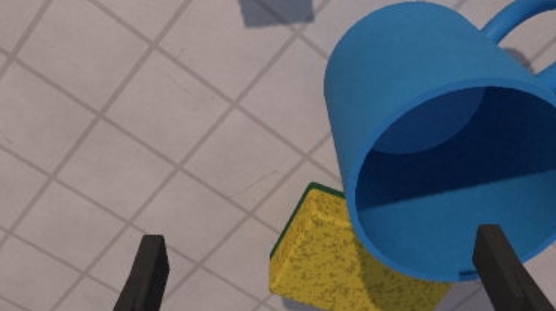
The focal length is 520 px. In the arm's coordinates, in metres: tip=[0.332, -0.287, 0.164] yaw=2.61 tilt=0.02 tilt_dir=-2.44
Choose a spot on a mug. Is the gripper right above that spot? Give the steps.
Mug: at (460, 133)
Spot straight below the gripper: (301, 85)
Gap right in the picture ≈ 0.084 m
Gap up in the picture ≈ -0.028 m
Picture right, in the arm's axes = (cos(yaw), sin(yaw)) = (cos(2.61), sin(2.61)) = (-0.862, 0.507)
Picture up, in the arm's axes = (-sin(yaw), cos(yaw)) = (-0.507, -0.862)
Move = gap right · picture right + gap up · picture up = 0.084 · (-0.862, 0.507) + (-0.028) · (-0.507, -0.862) = (-0.058, 0.067) m
Target = tip + move = (0.332, -0.287) + (-0.058, 0.067) = (0.274, -0.220) m
Length of the move = √((-0.058)² + 0.067²) = 0.089 m
Lined up (within 0.02 m)? 0.089 ≥ 0.02, so no
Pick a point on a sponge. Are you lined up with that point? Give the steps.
Sponge: at (343, 268)
Spot straight below the gripper: (301, 85)
Gap right in the picture ≈ 0.020 m
Gap up in the picture ≈ -0.096 m
Picture right, in the arm's axes = (cos(yaw), sin(yaw)) = (cos(2.61), sin(2.61)) = (-0.862, 0.507)
Picture up, in the arm's axes = (-sin(yaw), cos(yaw)) = (-0.507, -0.862)
Move = gap right · picture right + gap up · picture up = 0.020 · (-0.862, 0.507) + (-0.096) · (-0.507, -0.862) = (0.031, 0.093) m
Target = tip + move = (0.332, -0.287) + (0.031, 0.093) = (0.363, -0.194) m
Length of the move = √(0.031² + 0.093²) = 0.098 m
Lined up (within 0.02 m)? 0.098 ≥ 0.02, so no
